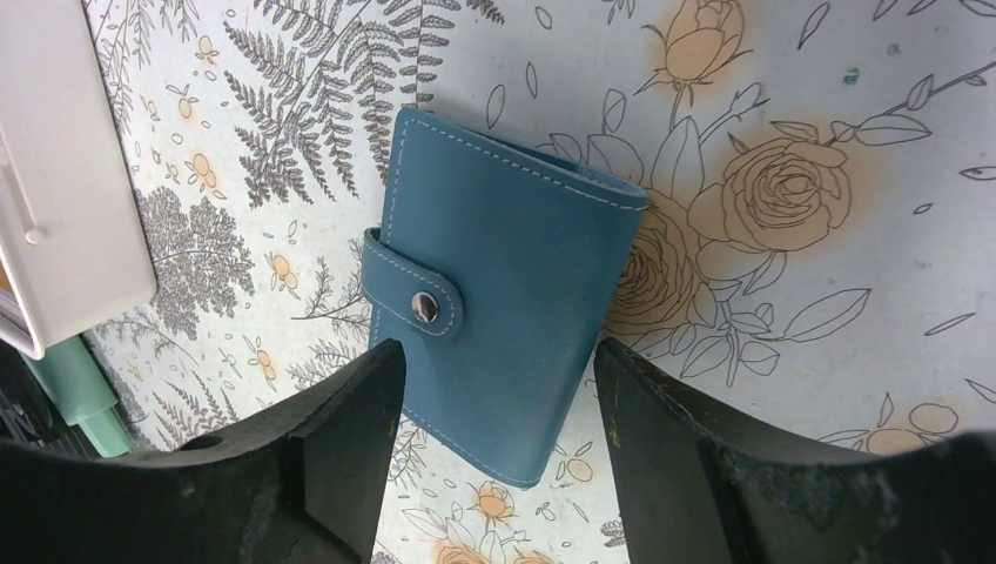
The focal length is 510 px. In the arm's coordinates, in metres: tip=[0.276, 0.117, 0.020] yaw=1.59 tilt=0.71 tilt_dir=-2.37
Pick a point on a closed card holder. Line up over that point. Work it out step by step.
Closed card holder: pixel (529, 259)
Going straight down, the gripper lands at: (500, 350)
Offset right in the image ~ 0.011 m
Offset up in the image ~ 0.031 m
Image right, in the arm's axes = (cos(yaw), sin(yaw)) = (cos(1.59), sin(1.59)) = (-0.019, 1.000)
Image up, in the arm's axes = (-sin(yaw), cos(yaw)) = (-1.000, -0.019)
Move = offset right * image right + offset up * image up = 0.011 * (-0.019, 1.000) + 0.031 * (-1.000, -0.019) = (-0.031, 0.010) m
New position = tip + move = (0.276, 0.117) + (-0.031, 0.010) = (0.245, 0.127) m
Length of the move = sqrt((-0.031)**2 + 0.010**2) = 0.033 m
Lined up before the move (within 0.02 m)? 0.033 >= 0.02, so no
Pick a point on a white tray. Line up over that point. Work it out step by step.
White tray: pixel (59, 176)
Going straight down, the gripper lands at: (500, 350)
Offset right in the image ~ -0.228 m
Offset up in the image ~ 0.036 m
Image right, in the arm's axes = (cos(yaw), sin(yaw)) = (cos(1.59), sin(1.59)) = (-0.019, 1.000)
Image up, in the arm's axes = (-sin(yaw), cos(yaw)) = (-1.000, -0.019)
Move = offset right * image right + offset up * image up = -0.228 * (-0.019, 1.000) + 0.036 * (-1.000, -0.019) = (-0.032, -0.229) m
New position = tip + move = (0.276, 0.117) + (-0.032, -0.229) = (0.244, -0.112) m
Length of the move = sqrt((-0.032)**2 + (-0.229)**2) = 0.231 m
Lined up before the move (within 0.02 m)? 0.231 >= 0.02, so no
